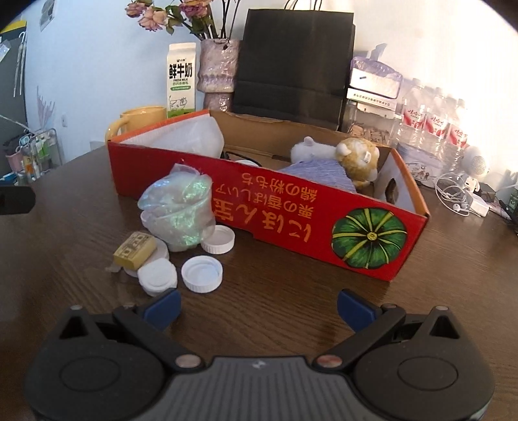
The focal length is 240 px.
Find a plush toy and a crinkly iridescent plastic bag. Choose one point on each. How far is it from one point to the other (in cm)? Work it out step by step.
Plush toy: pixel (343, 159), depth ≈ 25.9 cm
Crinkly iridescent plastic bag: pixel (178, 211), depth ≈ 16.8 cm
Difference in the image plane ≈ 17.1 cm
Depth difference = 25.9 - 16.8 = 9.1 cm
Straight-line distance = sqrt(difference in the image plane^2 + depth difference^2) = sqrt(17.1^2 + 9.1^2) = 19.4 cm
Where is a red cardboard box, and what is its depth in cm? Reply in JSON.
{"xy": [291, 207], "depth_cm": 18.3}
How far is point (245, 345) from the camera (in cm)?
13.7
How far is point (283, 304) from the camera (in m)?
0.16
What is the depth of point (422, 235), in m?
0.26
